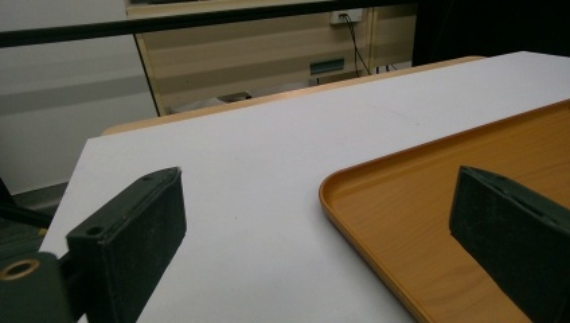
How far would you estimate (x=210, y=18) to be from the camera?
0.981m

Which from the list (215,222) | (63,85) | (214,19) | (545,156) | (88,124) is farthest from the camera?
(88,124)

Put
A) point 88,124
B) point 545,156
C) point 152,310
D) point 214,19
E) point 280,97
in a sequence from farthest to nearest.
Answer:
point 88,124 → point 214,19 → point 280,97 → point 545,156 → point 152,310

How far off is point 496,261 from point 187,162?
0.269 meters

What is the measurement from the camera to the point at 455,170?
246mm

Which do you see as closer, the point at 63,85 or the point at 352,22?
the point at 63,85

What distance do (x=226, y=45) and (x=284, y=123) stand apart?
109.5cm

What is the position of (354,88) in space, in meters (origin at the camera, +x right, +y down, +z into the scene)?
(0.109, -0.117, 0.464)

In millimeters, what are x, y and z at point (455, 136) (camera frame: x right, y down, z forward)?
(162, -24, 277)

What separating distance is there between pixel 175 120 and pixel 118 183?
19.3 centimetres

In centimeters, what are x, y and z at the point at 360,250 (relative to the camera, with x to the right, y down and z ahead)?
(4.4, 5.3, 17.1)

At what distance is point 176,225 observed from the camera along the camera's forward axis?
0.088 m

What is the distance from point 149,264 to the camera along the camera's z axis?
0.073m

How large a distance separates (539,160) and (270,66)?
4.311 ft

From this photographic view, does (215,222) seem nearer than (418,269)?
No

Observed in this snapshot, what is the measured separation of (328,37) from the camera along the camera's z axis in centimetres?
147.7

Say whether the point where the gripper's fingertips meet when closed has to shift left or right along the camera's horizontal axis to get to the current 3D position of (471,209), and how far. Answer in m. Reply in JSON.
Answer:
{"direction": "right", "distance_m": 0.048}

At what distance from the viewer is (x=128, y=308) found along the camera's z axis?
64mm

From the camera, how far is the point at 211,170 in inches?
10.98

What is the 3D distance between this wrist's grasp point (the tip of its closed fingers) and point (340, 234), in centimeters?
9.6

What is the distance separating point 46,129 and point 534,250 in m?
1.490

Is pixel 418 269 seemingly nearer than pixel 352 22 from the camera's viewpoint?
Yes

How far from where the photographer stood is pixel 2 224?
3.992 ft

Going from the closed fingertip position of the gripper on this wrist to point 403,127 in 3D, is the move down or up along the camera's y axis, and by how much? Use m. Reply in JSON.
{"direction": "up", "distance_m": 0.046}

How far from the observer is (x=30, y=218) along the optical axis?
104.0 centimetres

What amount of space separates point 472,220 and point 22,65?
143.4 centimetres

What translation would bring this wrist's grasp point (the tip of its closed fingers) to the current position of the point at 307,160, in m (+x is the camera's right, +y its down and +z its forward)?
(0.011, -0.008, 0.168)
